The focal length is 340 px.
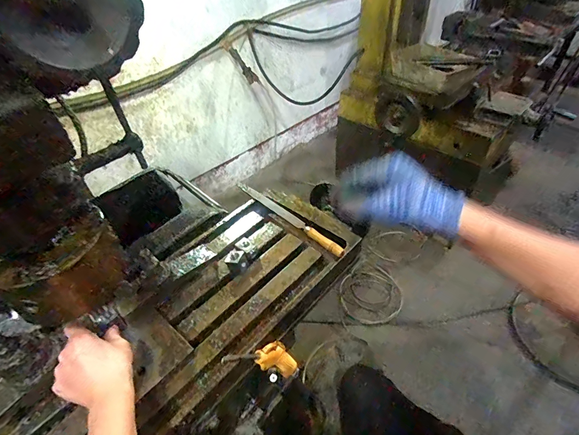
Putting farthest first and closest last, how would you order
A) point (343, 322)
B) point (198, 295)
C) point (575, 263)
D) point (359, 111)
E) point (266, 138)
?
1. point (266, 138)
2. point (359, 111)
3. point (343, 322)
4. point (198, 295)
5. point (575, 263)

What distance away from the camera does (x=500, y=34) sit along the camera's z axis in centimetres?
120.9

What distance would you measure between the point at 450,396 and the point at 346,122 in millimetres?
1334

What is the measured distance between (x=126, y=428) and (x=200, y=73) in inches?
64.21

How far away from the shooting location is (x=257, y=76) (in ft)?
5.843

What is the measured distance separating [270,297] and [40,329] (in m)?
0.298

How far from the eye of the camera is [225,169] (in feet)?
6.835

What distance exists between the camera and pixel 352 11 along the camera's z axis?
2009 mm

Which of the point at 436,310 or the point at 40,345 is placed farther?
the point at 436,310

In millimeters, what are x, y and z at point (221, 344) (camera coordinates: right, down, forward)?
(-97, 180, 487)

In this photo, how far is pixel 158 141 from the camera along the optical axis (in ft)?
5.547

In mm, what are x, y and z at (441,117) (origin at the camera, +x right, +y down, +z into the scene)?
(575, -376, 1294)

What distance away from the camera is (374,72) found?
1.559m

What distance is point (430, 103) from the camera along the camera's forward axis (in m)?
1.251

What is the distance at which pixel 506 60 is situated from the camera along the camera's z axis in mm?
1254

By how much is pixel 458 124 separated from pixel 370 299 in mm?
803

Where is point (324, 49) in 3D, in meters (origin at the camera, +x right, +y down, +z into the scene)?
(0.228, -1.084, 2.209)

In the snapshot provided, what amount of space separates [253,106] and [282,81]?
273 millimetres

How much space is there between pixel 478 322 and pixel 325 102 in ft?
5.272

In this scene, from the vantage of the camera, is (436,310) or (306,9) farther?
(306,9)

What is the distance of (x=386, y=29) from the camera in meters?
1.428

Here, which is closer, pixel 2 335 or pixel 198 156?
pixel 2 335

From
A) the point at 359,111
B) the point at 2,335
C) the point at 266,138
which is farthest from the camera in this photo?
the point at 266,138
